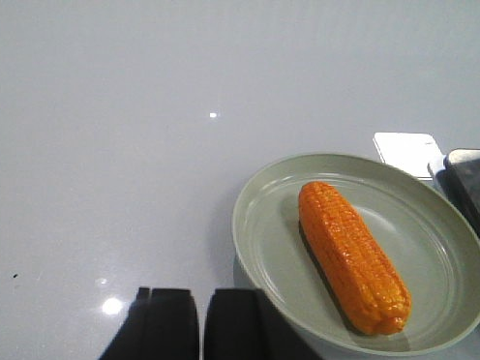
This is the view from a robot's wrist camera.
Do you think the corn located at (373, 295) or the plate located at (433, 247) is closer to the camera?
The corn.
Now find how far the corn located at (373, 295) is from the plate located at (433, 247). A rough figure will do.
Approx. 114 millimetres.
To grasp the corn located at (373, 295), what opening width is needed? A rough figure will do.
Approx. 43 millimetres.
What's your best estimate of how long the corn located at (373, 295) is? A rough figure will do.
Approx. 134 millimetres.
